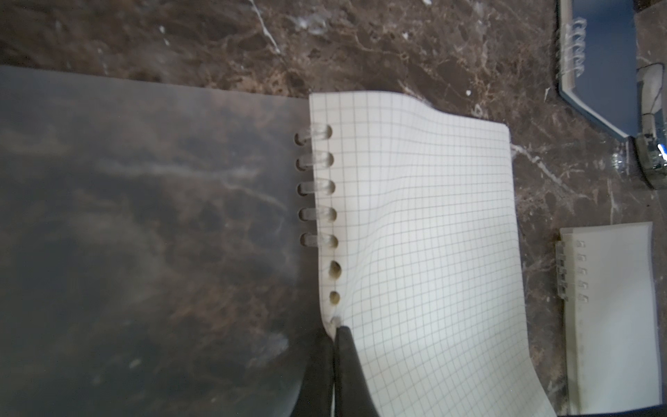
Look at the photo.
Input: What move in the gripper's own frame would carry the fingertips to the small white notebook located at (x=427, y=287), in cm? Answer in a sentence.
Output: The end effector reaches the small white notebook located at (x=427, y=287) with its fingertips after moving 4.9cm right, 0.0cm up and 2.7cm forward.
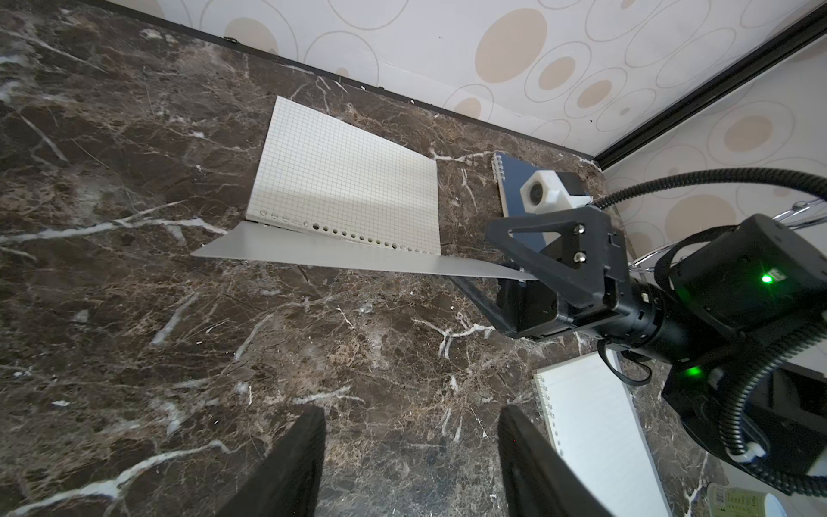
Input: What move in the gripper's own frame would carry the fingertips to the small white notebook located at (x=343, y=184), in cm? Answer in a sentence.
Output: The end effector reaches the small white notebook located at (x=343, y=184) with its fingertips after moving 7.6cm left, 0.9cm up and 26.4cm forward.
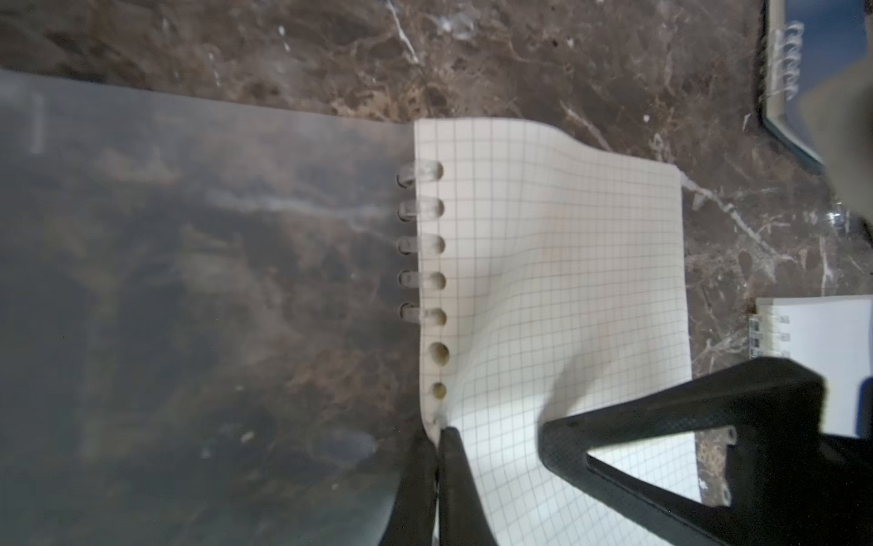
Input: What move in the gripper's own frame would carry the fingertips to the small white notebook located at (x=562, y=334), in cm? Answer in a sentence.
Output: The end effector reaches the small white notebook located at (x=562, y=334) with its fingertips after moving 5.0cm right, 1.3cm up and 3.4cm forward.
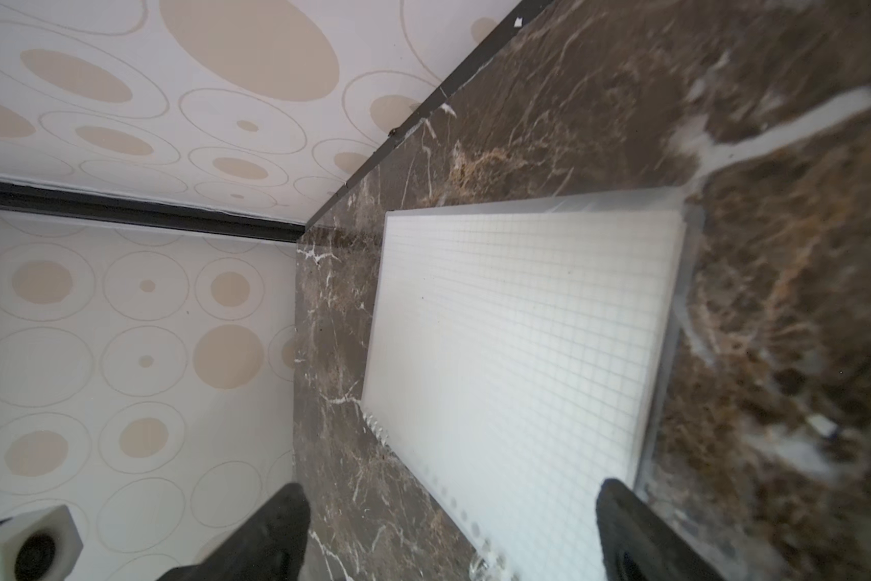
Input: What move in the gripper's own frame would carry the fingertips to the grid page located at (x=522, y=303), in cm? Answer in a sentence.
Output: The end effector reaches the grid page located at (x=522, y=303) with its fingertips after moving 3.1cm right, 2.0cm up and 7.4cm forward.
